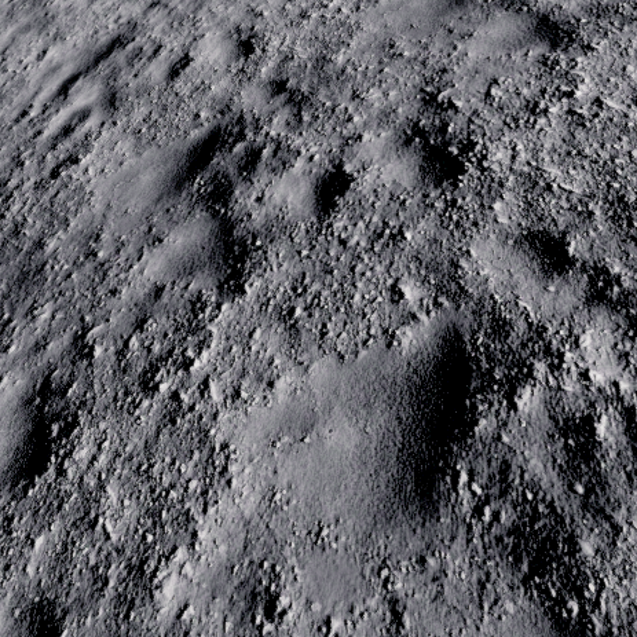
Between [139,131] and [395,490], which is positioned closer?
[395,490]

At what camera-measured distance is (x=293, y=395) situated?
3.06m

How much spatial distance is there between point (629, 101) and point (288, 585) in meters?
4.59

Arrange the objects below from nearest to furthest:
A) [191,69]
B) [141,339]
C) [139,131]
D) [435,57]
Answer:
[141,339] < [435,57] < [139,131] < [191,69]

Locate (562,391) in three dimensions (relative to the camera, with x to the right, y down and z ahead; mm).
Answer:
(1444, 436, 2555)

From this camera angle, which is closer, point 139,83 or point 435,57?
point 435,57

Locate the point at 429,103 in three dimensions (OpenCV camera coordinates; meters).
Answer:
(1.14, -2.18, 4.52)

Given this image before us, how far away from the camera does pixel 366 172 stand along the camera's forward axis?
420 centimetres

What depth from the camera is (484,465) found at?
8.02 ft

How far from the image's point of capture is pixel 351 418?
2.84 m

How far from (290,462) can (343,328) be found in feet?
3.41

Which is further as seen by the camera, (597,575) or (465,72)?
(465,72)

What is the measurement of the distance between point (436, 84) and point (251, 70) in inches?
107

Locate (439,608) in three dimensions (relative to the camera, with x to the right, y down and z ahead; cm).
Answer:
(60, 145, 213)

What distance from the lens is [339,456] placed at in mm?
2722

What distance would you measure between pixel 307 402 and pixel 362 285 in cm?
103

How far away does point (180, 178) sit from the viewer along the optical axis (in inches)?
201

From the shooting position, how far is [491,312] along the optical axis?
2.97m

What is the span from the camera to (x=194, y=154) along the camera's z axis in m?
5.31

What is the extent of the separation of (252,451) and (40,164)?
5620mm

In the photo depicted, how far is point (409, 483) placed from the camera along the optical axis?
2.51 m

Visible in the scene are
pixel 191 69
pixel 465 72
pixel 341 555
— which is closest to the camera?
pixel 341 555

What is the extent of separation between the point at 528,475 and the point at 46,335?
166 inches
